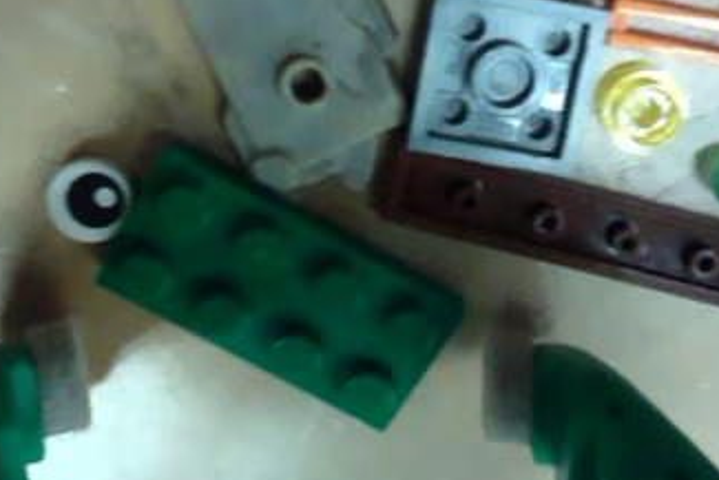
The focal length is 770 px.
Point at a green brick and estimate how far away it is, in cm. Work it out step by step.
Position in the image: (215, 253)
Endpoints: (133, 209), (429, 363)
Size in the image = √((429 - 133)² + (363 - 209)²) = 334 px
Real size ≈ 3.6 cm
Distance = focal length · real size / size in the image = 770 · 3.6 / 334 = 8.3 cm
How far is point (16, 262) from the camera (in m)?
0.087
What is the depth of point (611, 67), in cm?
8.5
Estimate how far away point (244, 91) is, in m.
0.081
